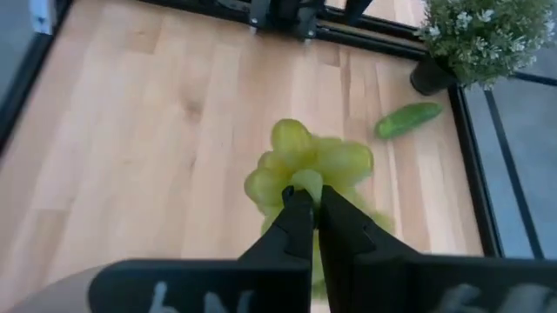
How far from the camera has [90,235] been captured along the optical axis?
1.134 feet

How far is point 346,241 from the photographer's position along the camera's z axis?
2.61 inches

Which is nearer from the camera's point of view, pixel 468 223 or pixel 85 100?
pixel 85 100

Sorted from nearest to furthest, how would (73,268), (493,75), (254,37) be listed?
(73,268), (493,75), (254,37)

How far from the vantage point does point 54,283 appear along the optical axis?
319 millimetres

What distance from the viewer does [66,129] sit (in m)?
0.385

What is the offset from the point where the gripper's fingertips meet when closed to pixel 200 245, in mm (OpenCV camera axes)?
(-111, 98, 261)

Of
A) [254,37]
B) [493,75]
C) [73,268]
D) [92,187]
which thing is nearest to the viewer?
[73,268]

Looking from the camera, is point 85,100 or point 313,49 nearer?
point 85,100

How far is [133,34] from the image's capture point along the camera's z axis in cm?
46.3

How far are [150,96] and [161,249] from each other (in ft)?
0.755

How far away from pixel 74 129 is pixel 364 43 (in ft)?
1.738

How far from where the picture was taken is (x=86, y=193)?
362mm

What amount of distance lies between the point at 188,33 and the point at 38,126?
267 millimetres

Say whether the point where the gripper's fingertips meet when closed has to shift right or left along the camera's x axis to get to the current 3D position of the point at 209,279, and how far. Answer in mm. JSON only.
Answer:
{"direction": "left", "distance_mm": 19}

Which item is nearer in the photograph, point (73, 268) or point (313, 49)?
point (73, 268)

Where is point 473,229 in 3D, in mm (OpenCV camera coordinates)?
(336, 124, 475)

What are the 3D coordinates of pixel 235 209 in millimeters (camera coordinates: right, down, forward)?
(-58, 73, 399)

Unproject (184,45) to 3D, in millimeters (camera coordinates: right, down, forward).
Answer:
(-156, -191, 479)

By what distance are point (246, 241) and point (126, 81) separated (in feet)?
0.997

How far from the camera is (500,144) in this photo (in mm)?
1658

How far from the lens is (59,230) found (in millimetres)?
340

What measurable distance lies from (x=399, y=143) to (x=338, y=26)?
267 millimetres

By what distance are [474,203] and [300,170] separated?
1.701 feet

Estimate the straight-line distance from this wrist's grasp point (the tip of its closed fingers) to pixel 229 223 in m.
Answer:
0.299

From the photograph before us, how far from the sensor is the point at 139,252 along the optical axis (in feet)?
1.152

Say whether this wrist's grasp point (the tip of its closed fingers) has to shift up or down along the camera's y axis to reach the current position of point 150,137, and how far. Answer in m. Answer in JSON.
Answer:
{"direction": "up", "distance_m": 0.047}
